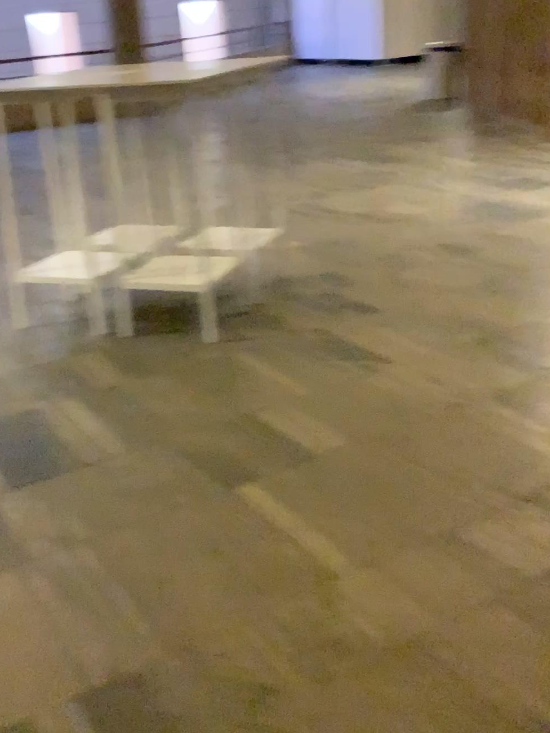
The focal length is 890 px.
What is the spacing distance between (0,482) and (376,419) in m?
1.37

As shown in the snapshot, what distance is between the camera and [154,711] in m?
2.01

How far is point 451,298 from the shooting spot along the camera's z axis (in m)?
4.50

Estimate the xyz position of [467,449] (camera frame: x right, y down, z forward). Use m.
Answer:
(0.66, 0.28, 3.08)

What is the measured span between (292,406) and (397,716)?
1642 mm

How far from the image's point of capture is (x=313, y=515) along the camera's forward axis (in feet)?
9.00

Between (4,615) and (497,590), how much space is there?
1304mm

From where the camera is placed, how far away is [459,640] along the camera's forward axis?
2.18m

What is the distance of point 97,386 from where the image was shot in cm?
377

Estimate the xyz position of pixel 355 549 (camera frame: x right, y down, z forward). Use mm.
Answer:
(230, 524, 2564)

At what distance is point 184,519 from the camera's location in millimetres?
2761

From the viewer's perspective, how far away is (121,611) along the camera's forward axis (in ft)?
7.69

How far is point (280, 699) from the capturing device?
203cm

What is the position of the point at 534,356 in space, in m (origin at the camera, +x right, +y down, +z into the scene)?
(1.09, -0.04, 3.79)

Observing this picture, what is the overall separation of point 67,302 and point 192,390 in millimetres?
1485

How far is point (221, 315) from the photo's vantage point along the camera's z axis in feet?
14.8
